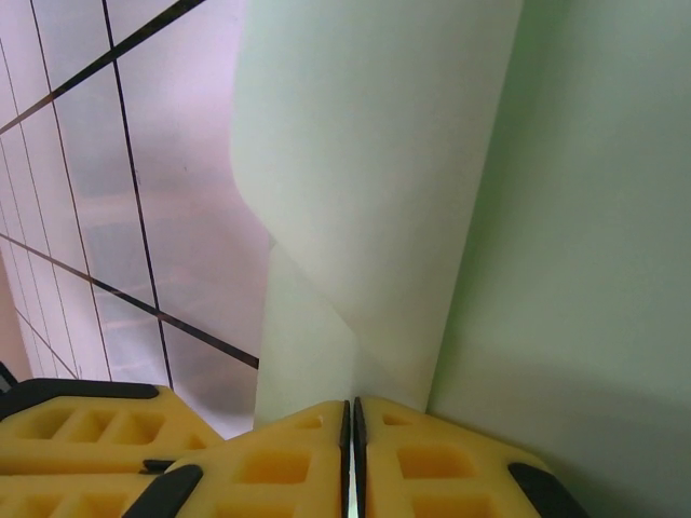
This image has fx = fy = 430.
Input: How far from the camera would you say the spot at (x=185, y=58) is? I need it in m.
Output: Estimated at 0.119 metres.
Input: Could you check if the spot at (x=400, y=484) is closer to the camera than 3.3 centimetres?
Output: no
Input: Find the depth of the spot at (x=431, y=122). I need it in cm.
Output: I'd estimate 6.8 centimetres.
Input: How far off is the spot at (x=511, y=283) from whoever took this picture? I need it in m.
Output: I'd say 0.065 metres.
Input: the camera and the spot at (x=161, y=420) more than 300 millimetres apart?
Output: no
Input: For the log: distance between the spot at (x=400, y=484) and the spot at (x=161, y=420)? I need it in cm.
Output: Roughly 7.1 centimetres in a straight line.
